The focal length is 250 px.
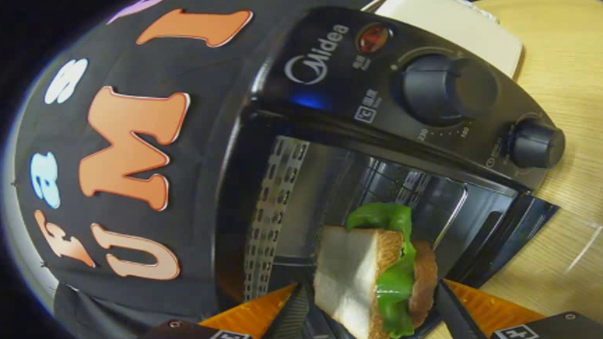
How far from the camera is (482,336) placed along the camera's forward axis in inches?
2.09

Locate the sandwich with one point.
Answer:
(375, 276)

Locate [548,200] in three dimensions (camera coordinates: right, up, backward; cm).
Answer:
(15.4, -1.8, -10.0)

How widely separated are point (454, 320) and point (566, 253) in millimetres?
88

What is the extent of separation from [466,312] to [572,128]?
0.157 meters

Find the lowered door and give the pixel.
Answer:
[511, 233]

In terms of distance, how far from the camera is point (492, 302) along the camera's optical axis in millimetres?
76

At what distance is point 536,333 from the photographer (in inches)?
1.44

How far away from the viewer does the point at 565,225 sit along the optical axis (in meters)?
0.082

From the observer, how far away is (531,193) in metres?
0.112

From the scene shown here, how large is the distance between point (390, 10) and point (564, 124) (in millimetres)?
163

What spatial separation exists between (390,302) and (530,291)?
9.8cm

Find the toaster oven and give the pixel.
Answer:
(363, 167)

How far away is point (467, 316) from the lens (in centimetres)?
7.3

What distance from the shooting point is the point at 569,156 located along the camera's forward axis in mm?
90

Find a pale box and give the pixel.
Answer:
[457, 23]

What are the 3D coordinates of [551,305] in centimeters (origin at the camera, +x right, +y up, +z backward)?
(14.1, -9.2, -6.7)

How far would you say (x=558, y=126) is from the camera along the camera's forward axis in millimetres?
102
